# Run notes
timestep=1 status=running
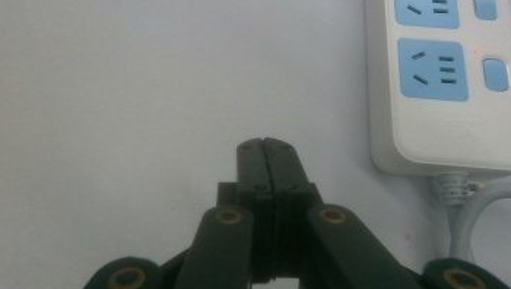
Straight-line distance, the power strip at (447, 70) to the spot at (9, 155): 24cm.
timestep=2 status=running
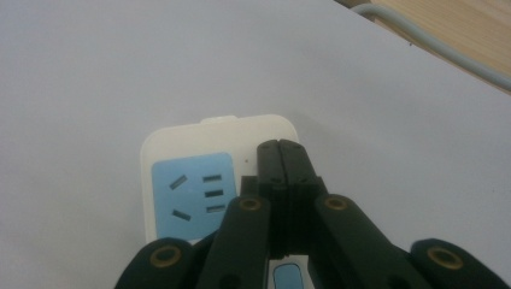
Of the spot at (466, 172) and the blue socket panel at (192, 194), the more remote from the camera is the spot at (466, 172).
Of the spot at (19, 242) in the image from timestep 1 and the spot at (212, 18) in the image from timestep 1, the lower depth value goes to the spot at (19, 242) in the image from timestep 1.
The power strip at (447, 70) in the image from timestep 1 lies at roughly 17cm from the camera.
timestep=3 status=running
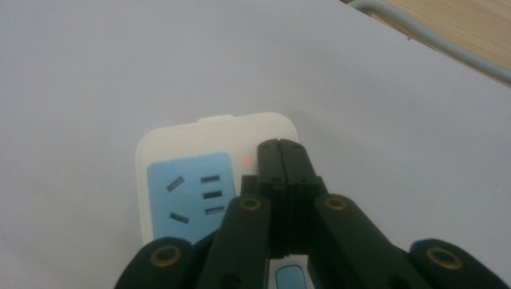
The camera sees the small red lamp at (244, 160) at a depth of 11cm.
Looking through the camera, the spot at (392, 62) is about 16cm away.
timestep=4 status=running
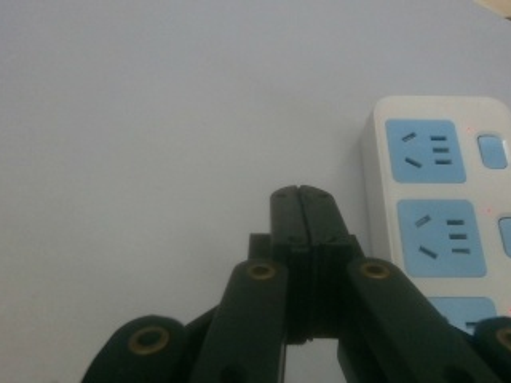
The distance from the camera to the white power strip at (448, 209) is 15cm.
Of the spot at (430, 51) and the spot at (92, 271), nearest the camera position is the spot at (92, 271).
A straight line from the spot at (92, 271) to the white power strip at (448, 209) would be 17cm long.
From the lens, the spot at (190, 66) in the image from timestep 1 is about 19cm away.
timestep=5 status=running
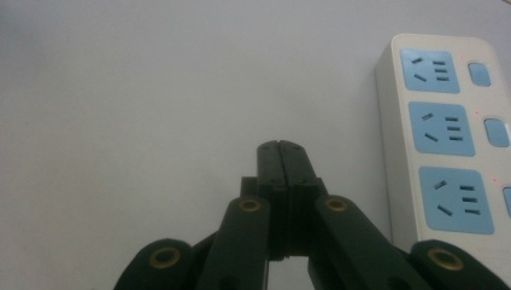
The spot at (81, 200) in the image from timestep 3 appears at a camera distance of 13cm.
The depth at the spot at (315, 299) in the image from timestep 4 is 8cm.
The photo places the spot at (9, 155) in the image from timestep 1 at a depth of 17cm.
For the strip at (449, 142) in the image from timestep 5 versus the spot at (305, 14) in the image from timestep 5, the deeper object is the spot at (305, 14) in the image from timestep 5.
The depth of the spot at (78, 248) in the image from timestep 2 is 13cm.
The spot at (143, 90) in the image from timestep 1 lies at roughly 18cm from the camera.
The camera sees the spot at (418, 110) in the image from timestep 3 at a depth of 16cm.
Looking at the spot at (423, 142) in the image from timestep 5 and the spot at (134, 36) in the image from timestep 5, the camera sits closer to the spot at (423, 142) in the image from timestep 5.
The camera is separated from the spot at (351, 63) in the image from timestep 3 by 16cm.
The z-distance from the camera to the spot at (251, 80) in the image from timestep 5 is 20cm.
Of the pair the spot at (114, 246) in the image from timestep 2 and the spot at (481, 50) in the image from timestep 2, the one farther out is the spot at (481, 50) in the image from timestep 2.
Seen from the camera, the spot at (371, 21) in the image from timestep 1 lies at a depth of 19cm.
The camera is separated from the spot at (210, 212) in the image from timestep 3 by 11cm.
